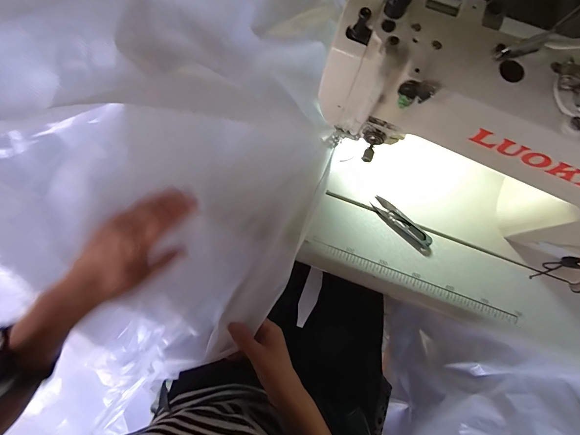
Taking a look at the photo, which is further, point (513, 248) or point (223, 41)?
point (513, 248)

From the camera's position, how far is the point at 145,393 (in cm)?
64.0

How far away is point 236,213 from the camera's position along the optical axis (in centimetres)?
41.6

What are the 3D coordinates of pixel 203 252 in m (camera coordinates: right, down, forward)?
(-0.121, 0.050, 0.414)

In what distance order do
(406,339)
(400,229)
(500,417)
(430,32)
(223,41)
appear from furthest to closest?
(406,339) → (500,417) → (400,229) → (223,41) → (430,32)

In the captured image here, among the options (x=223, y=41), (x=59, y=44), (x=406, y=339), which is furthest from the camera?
(x=406, y=339)

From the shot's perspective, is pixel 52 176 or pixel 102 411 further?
pixel 102 411

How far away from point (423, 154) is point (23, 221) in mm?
525

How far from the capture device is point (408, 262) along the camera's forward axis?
0.43 m

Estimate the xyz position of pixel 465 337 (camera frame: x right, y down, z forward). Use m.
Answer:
(0.369, 0.252, 0.620)

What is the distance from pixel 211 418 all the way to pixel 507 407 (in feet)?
1.96

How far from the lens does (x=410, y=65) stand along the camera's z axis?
0.803 feet

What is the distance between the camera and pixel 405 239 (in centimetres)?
43.7

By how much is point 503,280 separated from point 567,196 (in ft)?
0.58

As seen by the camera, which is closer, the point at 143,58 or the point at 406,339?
the point at 143,58

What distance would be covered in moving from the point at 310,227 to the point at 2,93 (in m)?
0.37

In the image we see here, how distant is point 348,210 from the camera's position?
442 millimetres

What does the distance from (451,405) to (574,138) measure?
0.57 metres

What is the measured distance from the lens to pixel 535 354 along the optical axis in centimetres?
55.8

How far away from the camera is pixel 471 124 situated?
0.27 meters

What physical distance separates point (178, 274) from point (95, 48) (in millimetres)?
274

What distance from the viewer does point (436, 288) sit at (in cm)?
42.8

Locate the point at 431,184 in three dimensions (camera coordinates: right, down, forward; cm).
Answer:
(22.5, -5.2, 47.0)
